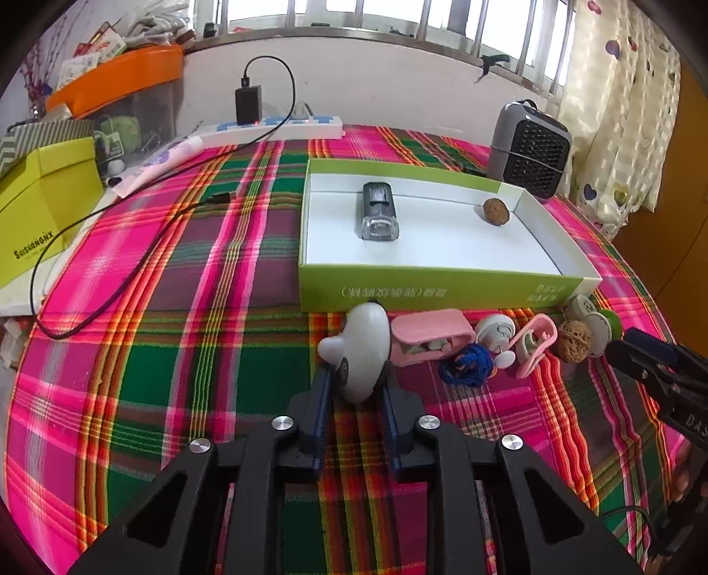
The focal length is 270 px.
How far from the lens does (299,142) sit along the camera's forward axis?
35.0cm

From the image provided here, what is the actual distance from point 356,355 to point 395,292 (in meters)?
0.048

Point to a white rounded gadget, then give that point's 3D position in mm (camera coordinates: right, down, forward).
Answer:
(365, 350), at (5, 20, 109)

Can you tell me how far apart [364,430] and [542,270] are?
0.690 feet

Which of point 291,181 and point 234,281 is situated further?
point 291,181

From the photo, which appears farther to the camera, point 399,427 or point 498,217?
point 498,217

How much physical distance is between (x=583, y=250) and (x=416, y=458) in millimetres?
353

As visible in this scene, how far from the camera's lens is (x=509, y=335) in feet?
0.432

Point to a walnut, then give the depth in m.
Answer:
[495, 211], 0.229 m

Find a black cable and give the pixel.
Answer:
(46, 251)

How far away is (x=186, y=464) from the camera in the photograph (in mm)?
55

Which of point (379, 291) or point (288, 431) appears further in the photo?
point (379, 291)

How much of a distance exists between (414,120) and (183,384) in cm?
63.6

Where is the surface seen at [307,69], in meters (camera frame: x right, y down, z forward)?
(-0.094, -0.465, 0.396)

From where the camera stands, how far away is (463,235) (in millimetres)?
220

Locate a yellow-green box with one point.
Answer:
(44,208)

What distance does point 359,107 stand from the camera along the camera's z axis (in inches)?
18.71

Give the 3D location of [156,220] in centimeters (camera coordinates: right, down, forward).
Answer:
(-18.6, -7.7, 20.0)

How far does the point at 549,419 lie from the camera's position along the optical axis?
11.8 cm

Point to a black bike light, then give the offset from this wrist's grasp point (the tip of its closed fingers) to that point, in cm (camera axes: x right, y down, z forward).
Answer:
[378,212], offset (1.8, -9.7, 5.6)

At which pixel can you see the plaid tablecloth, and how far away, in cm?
(177, 354), 12.5 cm

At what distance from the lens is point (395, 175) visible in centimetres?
23.3

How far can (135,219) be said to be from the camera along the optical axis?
0.200 m
